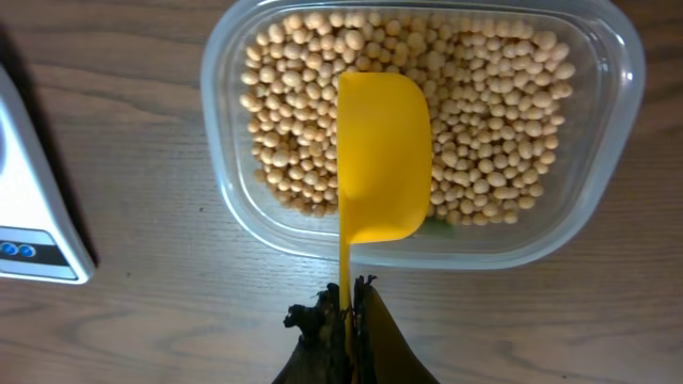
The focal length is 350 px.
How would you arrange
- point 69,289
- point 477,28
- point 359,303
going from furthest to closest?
point 69,289
point 477,28
point 359,303

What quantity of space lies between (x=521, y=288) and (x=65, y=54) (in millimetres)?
341

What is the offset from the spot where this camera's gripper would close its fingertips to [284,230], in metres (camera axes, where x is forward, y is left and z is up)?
(0.071, 0.025, 0.015)

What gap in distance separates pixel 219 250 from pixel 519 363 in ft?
0.890

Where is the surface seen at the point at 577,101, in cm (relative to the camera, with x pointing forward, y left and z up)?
(13.7, -9.5, 3.5)

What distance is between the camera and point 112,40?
19.7 centimetres

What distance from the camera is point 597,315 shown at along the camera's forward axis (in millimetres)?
264

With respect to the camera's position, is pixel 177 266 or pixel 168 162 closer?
pixel 168 162

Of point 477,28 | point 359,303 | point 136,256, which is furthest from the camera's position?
point 136,256

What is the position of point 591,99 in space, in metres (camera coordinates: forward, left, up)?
(0.131, -0.097, 0.035)

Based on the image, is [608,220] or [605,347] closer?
[608,220]

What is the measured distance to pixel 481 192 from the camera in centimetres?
16.4

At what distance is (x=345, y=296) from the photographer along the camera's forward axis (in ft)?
0.290

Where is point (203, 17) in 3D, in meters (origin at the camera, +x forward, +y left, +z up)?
(0.187, 0.073, 0.094)

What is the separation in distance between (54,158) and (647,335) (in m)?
0.461

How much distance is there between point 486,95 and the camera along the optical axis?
0.517ft

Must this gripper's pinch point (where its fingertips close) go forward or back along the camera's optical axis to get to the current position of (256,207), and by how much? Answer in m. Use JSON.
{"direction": "forward", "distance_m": 0.067}

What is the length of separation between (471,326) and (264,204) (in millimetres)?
214

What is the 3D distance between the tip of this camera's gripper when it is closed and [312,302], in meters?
0.201

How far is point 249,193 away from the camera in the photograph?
160 millimetres

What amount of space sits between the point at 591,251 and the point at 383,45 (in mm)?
208

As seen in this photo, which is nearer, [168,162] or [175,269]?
[168,162]

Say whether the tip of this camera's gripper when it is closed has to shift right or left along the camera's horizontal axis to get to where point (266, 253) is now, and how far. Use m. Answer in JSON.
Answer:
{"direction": "left", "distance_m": 0.055}

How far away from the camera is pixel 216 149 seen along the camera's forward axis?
144 millimetres

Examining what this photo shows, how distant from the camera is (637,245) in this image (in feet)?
0.759

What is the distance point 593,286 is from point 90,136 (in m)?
0.369

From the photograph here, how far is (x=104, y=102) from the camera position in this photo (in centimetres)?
21.6
